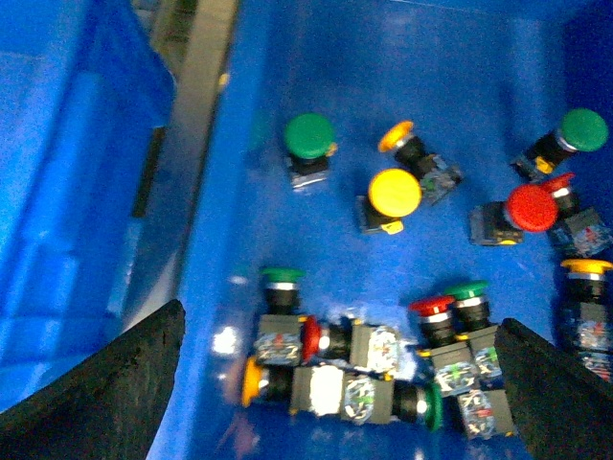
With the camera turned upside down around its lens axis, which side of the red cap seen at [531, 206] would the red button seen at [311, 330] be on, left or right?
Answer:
Right
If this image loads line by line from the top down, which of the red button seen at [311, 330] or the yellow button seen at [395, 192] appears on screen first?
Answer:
The yellow button
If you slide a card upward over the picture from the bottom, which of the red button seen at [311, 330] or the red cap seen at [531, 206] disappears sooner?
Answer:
The red button
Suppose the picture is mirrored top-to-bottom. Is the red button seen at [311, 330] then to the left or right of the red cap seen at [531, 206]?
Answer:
Left
